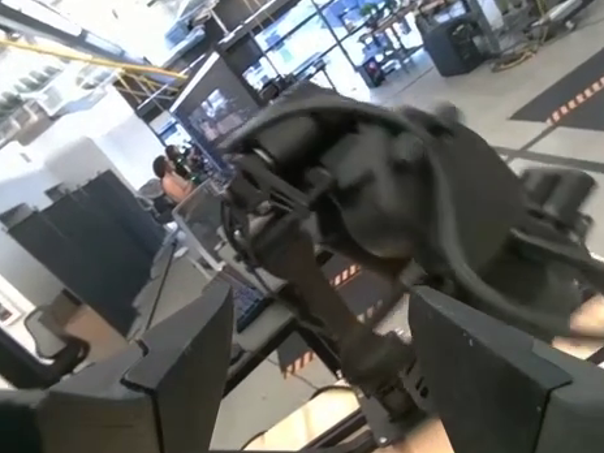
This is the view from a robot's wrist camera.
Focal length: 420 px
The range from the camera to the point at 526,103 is 3.2 meters.
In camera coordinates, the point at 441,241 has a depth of 0.2 meters.
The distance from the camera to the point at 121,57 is 3.6 meters.
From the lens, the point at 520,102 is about 3.3 meters away.
